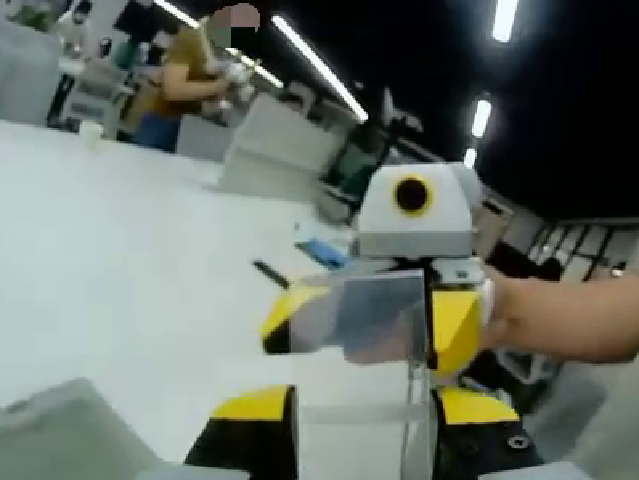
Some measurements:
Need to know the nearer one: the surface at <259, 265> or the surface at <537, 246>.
surface at <259, 265>
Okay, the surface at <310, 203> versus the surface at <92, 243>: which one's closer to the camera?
surface at <92, 243>
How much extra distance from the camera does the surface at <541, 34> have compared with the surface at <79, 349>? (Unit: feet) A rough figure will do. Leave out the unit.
6
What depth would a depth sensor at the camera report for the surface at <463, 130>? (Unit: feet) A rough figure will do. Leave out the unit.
16
